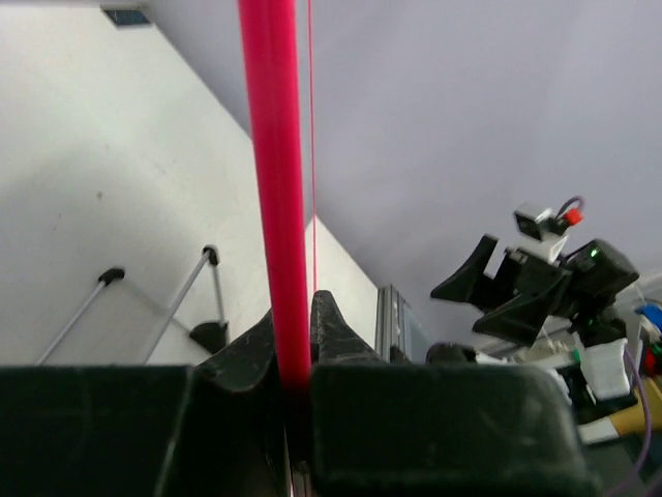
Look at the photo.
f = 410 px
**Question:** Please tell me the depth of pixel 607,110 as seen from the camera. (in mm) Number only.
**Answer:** 712

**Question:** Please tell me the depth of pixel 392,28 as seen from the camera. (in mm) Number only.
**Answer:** 697

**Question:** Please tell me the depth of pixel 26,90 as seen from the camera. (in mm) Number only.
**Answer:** 416

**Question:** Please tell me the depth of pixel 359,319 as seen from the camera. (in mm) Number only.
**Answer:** 769

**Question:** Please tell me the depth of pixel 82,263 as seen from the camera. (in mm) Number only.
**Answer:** 371

